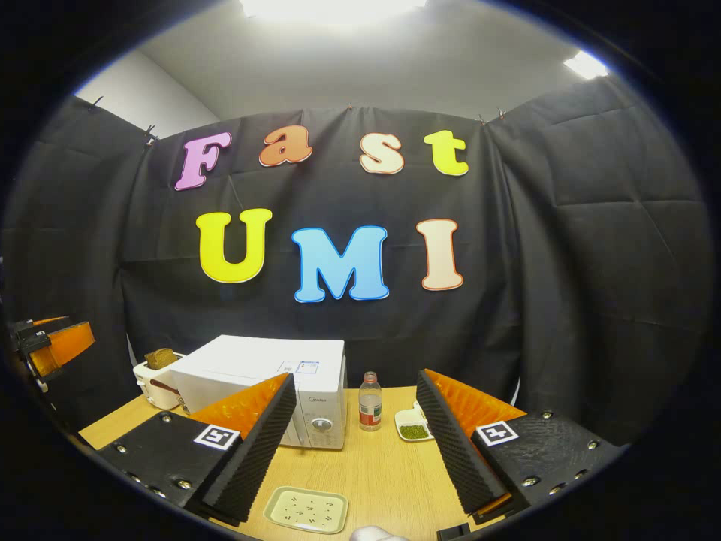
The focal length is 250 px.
The spot at pixel 153,290 has a depth from the camera of 72.5 cm.
The camera is separated from the spot at pixel 330,185 by 86.9 cm.
Measured in 3D, the distance from the spot at pixel 517,206 to the spot at pixel 246,364 is 110.4 cm.
The distance of the spot at pixel 330,185 from the spot at pixel 312,145 is about 23.9 cm.
